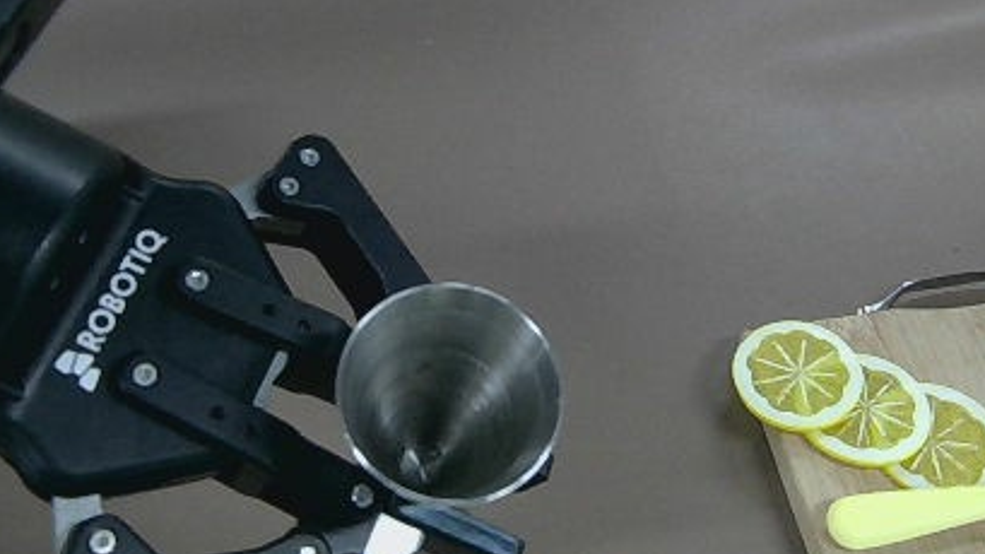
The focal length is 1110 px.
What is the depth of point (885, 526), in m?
0.459
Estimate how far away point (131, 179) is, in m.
0.265
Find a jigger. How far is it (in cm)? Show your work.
Location: (446, 374)
Edge pixels: (339, 384), (559, 402)
Size in the image = sqrt((559 - 339)^2 + (402 - 384)^2) = 221 px
Real size: about 4.9 cm
Depth = focal length * real size / size in the image = 1110 * 4.9 / 221 = 24.6 cm
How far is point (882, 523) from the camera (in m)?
0.460
